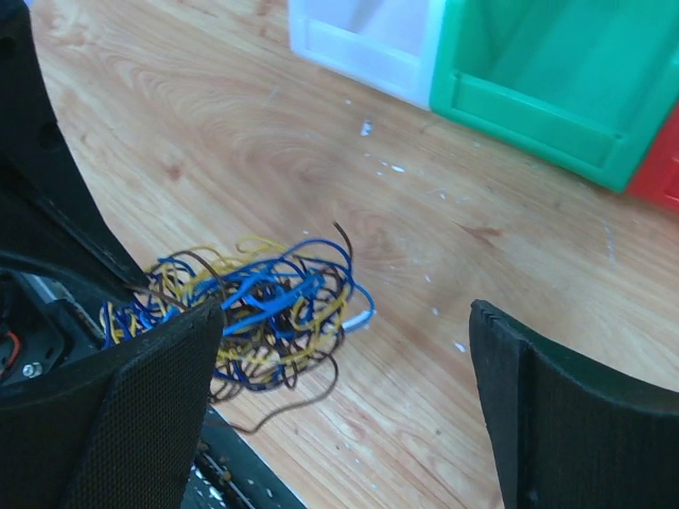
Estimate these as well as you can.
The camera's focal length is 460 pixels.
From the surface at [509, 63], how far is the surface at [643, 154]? around 11.9cm
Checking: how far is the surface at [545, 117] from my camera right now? around 23.3cm
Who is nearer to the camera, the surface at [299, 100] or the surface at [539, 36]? the surface at [539, 36]
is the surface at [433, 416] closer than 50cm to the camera yes
